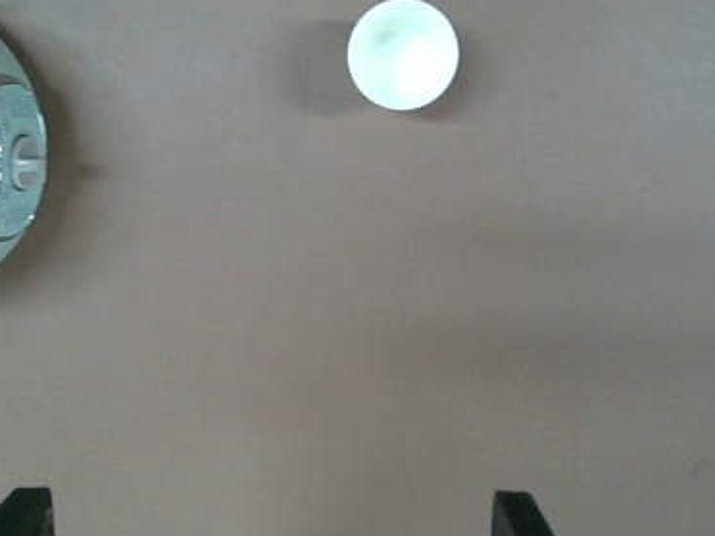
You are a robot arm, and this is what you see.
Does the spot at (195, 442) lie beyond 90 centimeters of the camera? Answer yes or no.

No

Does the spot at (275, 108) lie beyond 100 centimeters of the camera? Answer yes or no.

No

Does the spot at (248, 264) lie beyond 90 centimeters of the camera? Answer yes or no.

No

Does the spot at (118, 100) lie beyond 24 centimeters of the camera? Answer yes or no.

Yes

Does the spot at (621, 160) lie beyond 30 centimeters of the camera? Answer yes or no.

Yes

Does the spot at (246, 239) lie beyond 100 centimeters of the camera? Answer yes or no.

No

